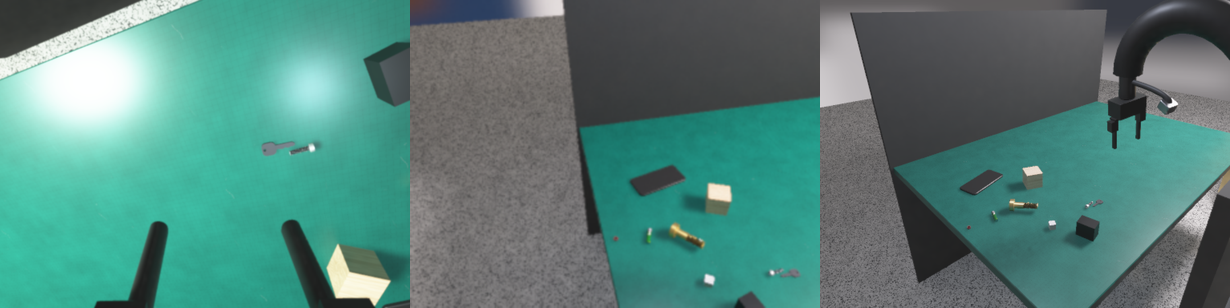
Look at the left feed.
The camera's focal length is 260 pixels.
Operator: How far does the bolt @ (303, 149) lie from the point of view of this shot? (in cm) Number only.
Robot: 35.2
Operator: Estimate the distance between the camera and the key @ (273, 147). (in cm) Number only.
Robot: 36.5
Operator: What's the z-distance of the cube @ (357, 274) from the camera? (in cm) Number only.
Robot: 36.5
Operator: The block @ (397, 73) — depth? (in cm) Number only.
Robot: 26.5
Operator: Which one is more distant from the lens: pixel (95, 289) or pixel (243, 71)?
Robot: pixel (95, 289)
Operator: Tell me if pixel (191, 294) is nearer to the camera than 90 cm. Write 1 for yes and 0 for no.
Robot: 1
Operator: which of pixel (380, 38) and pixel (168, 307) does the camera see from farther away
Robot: pixel (168, 307)
